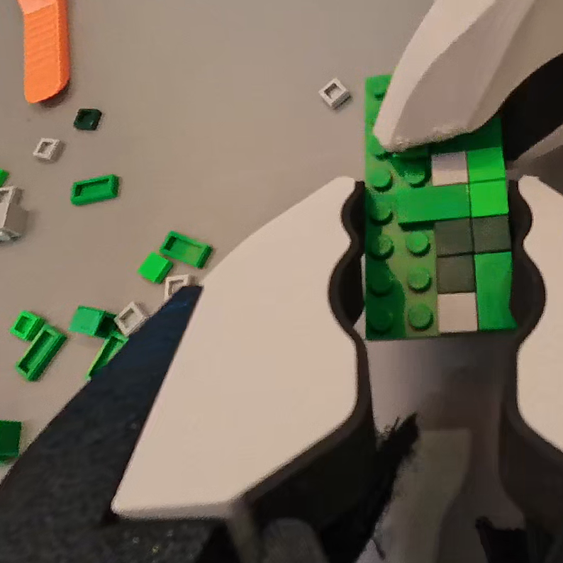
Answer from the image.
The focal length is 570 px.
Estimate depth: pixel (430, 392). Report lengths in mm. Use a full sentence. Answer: The distance between the lens and pixel (430, 392) is 152 millimeters.
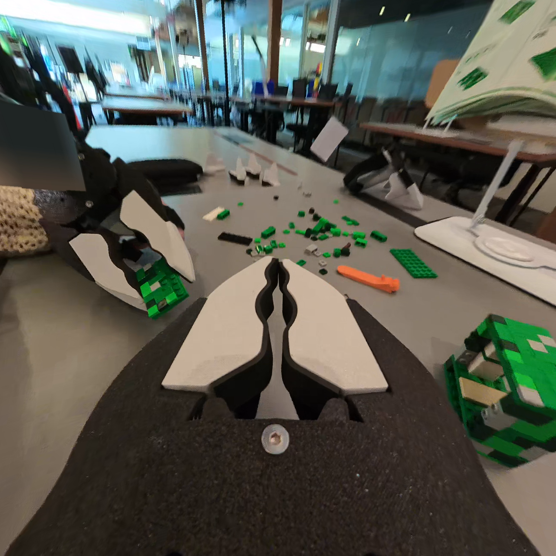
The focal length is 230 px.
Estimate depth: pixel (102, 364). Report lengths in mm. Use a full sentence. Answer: The distance between the lens and pixel (102, 364) is 182 millimeters.
